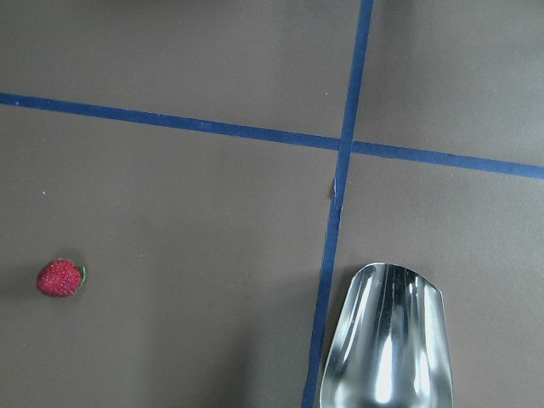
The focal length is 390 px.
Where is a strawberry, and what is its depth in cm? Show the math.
Position in the image: (61, 278)
Opposite edges: (42, 270), (78, 287)
Apparent span = √((78 − 42)² + (287 − 270)²) = 40 px
True span ≈ 3.0 cm
Distance from the camera = focal length × true span / apparent span = 390 × 3.0 / 40 = 29.2 cm
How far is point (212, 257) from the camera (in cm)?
33.3
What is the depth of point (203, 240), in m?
0.333
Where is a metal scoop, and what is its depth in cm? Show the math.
Position in the image: (388, 361)
Opposite edges: (334, 335), (445, 335)
Apparent span = 445 − 334 = 111 px
True span ≈ 8.7 cm
Distance from the camera = focal length × true span / apparent span = 390 × 8.7 / 111 = 30.6 cm
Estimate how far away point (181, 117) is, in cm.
33.6
